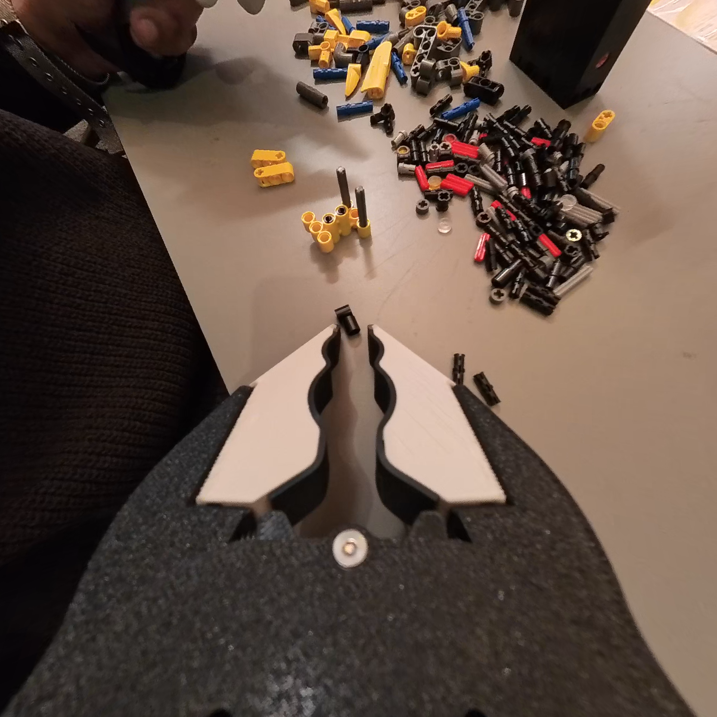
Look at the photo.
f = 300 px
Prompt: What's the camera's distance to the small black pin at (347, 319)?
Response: Estimated at 154 mm.

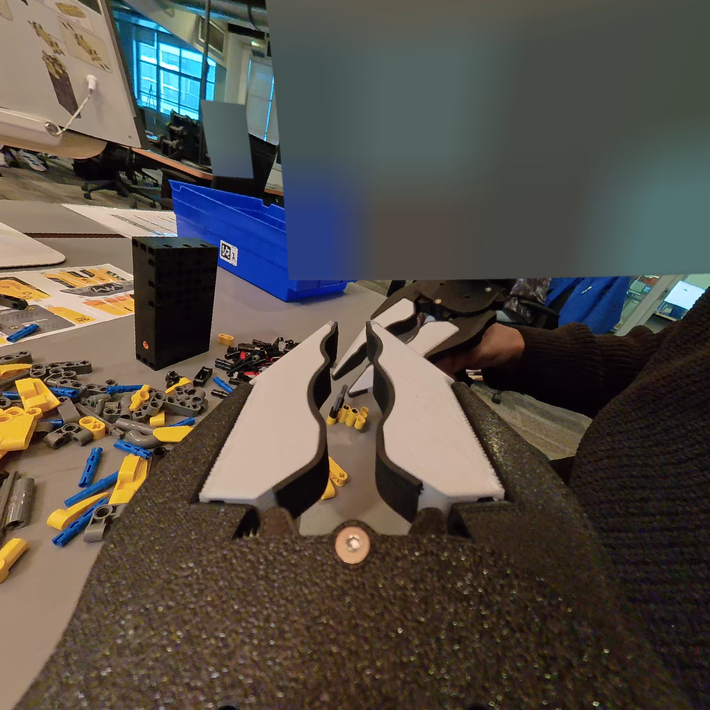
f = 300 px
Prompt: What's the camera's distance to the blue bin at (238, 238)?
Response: Estimated at 466 mm.

